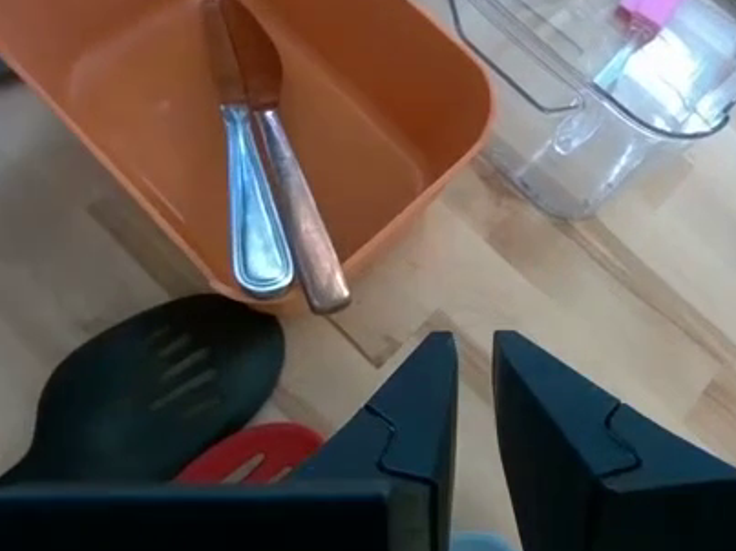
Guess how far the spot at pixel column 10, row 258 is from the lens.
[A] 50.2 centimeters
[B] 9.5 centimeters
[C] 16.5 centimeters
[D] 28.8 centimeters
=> D
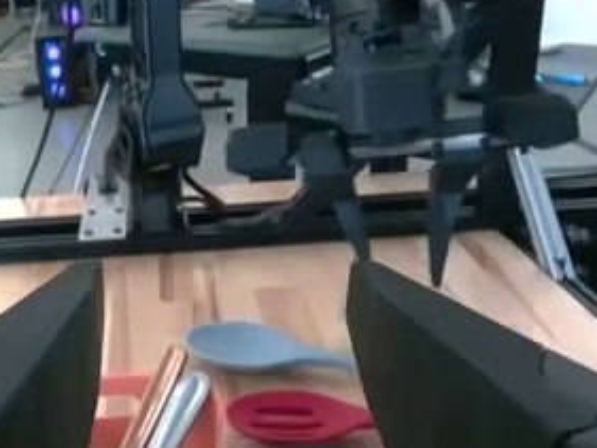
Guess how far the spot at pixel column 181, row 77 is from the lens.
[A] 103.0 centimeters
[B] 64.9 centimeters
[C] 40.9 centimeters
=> B
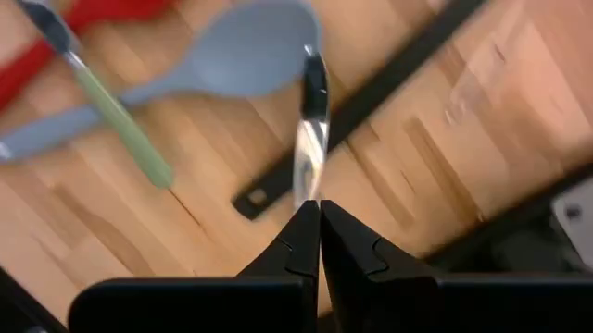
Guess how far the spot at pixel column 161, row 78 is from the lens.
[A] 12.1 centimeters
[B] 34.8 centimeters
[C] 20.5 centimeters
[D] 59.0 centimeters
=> C
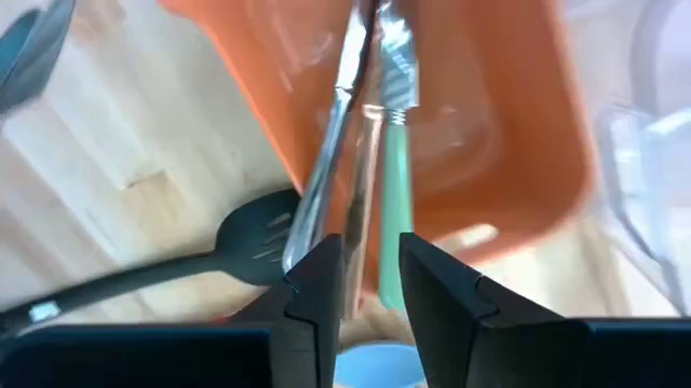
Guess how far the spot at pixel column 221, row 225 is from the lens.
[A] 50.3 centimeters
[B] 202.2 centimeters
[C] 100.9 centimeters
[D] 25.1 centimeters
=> D
